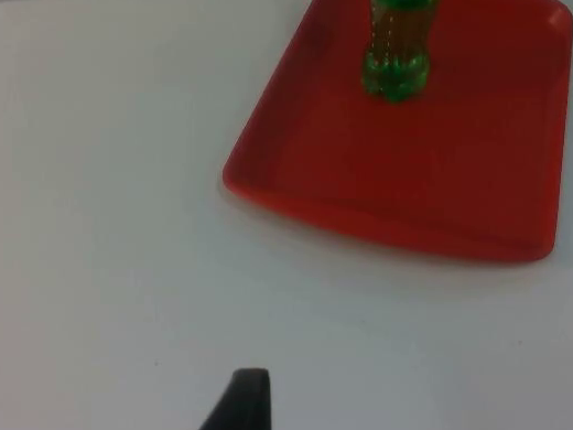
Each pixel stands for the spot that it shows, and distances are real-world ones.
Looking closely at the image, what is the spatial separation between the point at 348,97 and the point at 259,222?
164 mm

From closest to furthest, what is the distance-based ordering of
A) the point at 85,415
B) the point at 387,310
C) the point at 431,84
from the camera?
1. the point at 85,415
2. the point at 387,310
3. the point at 431,84

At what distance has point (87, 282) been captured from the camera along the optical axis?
19.03 inches

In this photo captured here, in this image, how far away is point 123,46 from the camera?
0.670 m

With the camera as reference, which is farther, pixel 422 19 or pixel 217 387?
pixel 422 19

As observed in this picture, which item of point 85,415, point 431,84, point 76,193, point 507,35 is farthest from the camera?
point 507,35

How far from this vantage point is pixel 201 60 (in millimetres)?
657

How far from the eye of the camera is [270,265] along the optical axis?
49.4cm

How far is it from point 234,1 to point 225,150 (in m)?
0.229

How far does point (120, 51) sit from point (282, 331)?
1.157 ft

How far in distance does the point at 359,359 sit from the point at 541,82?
34.0 cm

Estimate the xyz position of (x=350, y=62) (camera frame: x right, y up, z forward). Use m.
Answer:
(0.061, 0.145, 0.647)

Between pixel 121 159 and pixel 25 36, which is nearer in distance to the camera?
pixel 121 159

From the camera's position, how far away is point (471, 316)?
0.465 meters

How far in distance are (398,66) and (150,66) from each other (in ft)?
0.768

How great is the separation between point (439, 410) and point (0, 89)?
0.472m

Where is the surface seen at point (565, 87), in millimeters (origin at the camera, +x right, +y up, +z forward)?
(252, 115, 615)

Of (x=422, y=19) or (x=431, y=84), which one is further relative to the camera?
(x=431, y=84)

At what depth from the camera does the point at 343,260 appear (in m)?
0.497

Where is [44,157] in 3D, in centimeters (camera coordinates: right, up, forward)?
(-20.1, 4.8, 56.7)

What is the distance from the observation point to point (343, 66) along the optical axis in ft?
2.110

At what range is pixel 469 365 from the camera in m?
0.441

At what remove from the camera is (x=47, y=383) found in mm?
433
